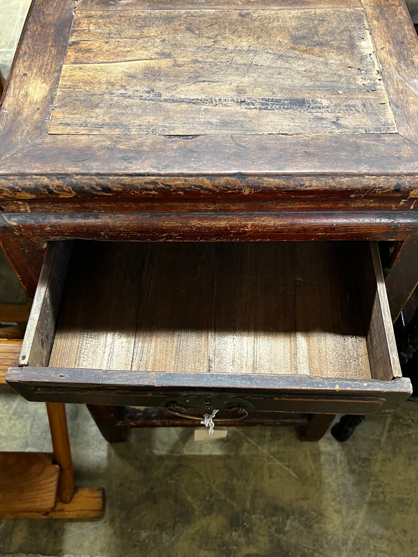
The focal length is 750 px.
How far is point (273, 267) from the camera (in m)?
0.900
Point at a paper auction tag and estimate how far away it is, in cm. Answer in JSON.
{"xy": [208, 437], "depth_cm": 87.2}
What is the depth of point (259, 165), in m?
0.722
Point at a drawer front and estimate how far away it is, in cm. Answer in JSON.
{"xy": [209, 390], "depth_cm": 73.8}
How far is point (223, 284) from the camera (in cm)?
88.7
